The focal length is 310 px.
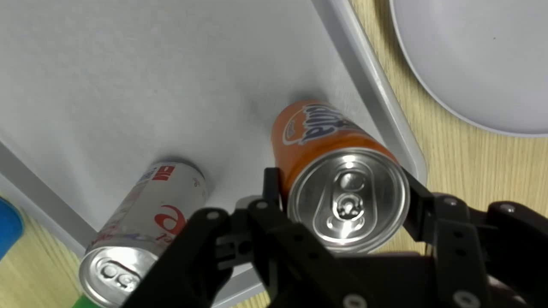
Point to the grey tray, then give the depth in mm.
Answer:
[106, 63], 231 mm

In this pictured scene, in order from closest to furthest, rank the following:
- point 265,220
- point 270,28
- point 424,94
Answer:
point 265,220 < point 270,28 < point 424,94

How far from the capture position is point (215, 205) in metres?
0.283

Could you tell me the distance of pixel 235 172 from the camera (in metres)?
0.269

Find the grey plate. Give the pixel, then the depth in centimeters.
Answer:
(483, 63), 23.5 centimeters

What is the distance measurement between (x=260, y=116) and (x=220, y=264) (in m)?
0.153

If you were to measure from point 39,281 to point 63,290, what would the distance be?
0.024 meters

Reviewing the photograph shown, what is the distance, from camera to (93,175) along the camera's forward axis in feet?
0.880

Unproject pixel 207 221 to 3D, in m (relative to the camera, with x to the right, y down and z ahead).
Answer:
(-0.025, 0.025, 0.111)

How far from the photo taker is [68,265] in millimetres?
312

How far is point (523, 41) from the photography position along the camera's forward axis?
23.0cm

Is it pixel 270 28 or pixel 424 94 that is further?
pixel 424 94

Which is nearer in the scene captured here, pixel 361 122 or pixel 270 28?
pixel 270 28

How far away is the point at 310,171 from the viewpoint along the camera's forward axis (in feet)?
0.447

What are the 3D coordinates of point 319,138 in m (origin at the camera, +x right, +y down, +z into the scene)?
(0.020, -0.006, 0.147)

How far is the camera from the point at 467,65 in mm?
235

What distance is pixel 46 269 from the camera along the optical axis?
0.313m

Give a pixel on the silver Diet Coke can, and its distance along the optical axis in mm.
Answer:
[154,209], 197 mm

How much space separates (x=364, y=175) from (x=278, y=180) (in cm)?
4.0

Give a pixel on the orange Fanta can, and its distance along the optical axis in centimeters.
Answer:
[317, 132], 15.3 centimeters

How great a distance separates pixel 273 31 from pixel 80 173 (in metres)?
0.200
